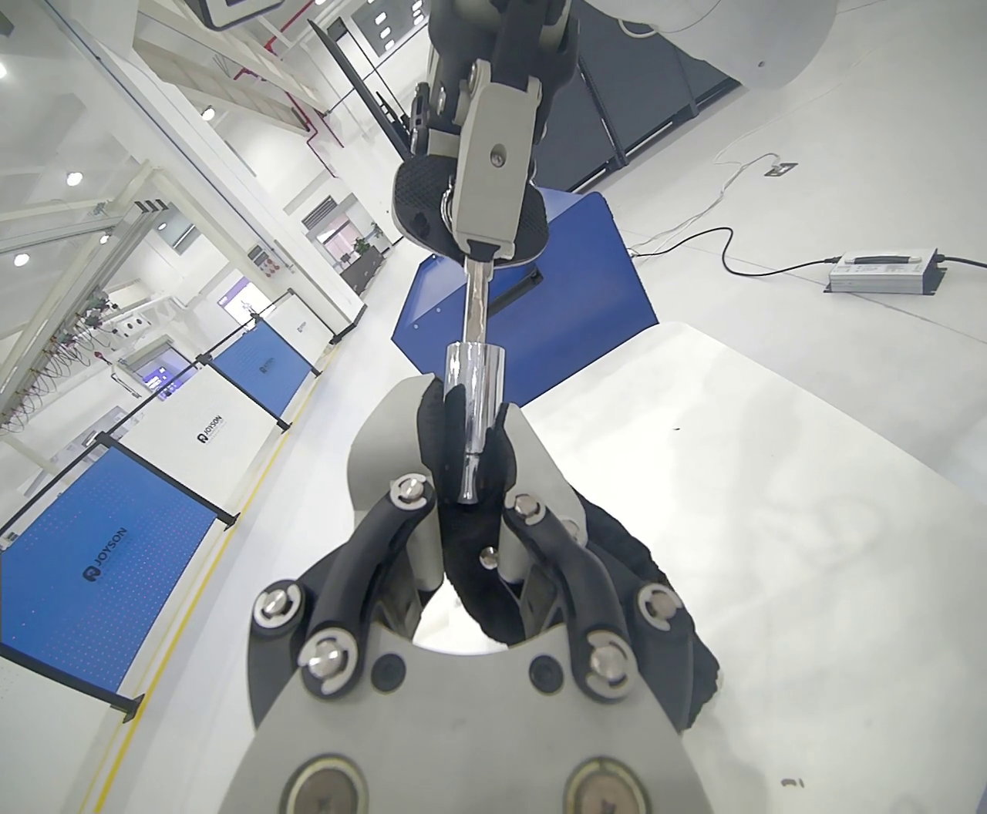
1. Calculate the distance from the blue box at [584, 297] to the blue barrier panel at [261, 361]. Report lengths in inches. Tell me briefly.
~192.5 inches
